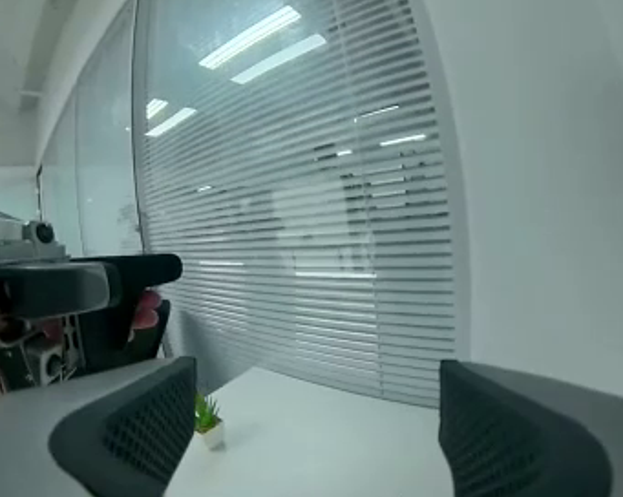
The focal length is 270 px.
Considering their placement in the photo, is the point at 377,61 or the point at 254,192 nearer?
the point at 377,61

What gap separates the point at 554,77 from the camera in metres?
0.29

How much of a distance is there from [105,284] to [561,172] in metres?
0.53

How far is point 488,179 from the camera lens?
14.74 inches

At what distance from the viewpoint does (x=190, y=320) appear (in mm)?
926

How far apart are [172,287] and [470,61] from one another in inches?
42.54

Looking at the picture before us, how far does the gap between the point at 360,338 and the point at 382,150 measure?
38.9 centimetres

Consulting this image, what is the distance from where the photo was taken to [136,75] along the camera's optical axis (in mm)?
916

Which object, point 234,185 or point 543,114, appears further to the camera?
point 234,185

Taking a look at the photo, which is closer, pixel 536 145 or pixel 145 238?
pixel 536 145

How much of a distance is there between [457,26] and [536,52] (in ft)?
0.44

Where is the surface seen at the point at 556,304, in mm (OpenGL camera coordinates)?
(378, -94, -345)

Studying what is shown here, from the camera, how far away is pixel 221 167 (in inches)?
28.18

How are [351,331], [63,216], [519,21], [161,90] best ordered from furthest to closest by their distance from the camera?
[63,216] → [161,90] → [351,331] → [519,21]

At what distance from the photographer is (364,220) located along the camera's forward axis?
0.53m

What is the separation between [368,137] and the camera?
0.49 meters

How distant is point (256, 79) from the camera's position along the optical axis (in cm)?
60.4

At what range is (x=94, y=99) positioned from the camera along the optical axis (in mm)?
1233

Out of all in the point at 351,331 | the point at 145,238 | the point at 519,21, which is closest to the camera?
the point at 519,21

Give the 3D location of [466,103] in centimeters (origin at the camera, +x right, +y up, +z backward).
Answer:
(24.8, 22.7, -36.8)

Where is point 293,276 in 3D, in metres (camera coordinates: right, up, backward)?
(-0.043, -0.067, -0.647)

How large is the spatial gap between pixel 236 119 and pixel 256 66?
0.15m

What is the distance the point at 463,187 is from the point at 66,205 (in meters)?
2.70
